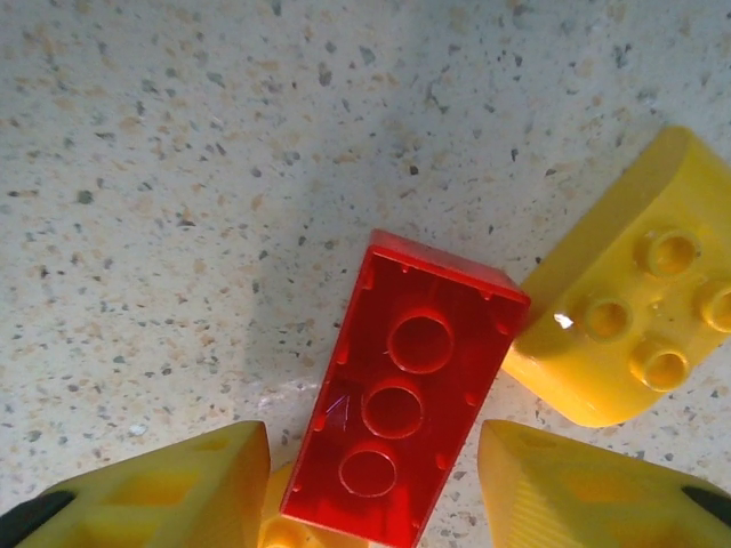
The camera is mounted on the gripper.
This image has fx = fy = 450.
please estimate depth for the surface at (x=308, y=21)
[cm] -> Around 9.2 cm.
